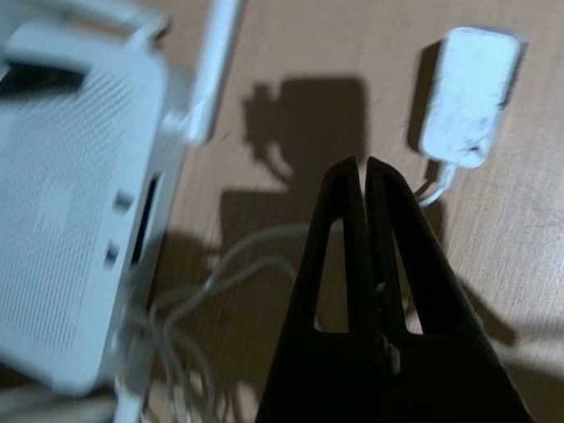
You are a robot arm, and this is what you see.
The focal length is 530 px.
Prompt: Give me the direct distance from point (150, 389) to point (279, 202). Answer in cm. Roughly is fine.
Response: 15 centimeters.

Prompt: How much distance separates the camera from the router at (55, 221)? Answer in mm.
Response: 331 millimeters.

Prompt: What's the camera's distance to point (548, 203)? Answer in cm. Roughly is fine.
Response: 26 centimeters.

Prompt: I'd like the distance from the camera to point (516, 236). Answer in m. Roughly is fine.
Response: 0.26 meters.

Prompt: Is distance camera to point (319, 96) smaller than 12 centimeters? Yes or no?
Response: No.

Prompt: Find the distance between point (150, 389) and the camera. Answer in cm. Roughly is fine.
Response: 36 centimeters.

